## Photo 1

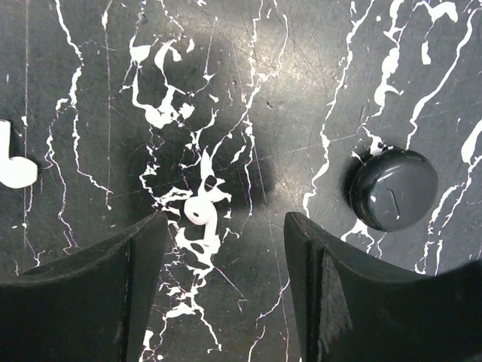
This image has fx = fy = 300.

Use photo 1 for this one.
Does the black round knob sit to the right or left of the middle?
right

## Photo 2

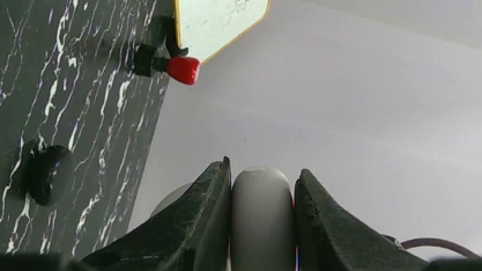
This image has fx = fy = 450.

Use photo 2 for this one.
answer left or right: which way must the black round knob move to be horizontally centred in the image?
right

